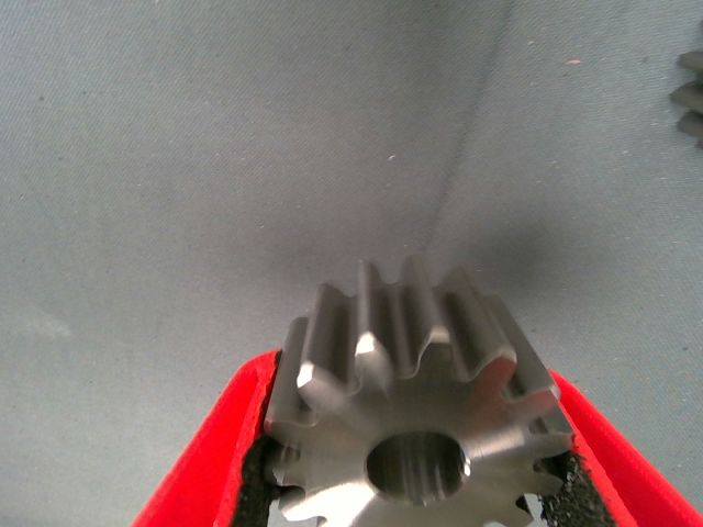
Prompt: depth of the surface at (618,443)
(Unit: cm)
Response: 6.8

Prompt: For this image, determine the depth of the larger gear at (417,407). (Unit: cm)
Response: 6.6

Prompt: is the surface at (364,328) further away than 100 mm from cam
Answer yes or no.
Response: No

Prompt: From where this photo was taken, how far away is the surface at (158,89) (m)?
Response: 0.118

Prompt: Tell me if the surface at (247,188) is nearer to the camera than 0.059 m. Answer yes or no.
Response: No

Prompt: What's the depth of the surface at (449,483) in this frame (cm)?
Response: 7.1

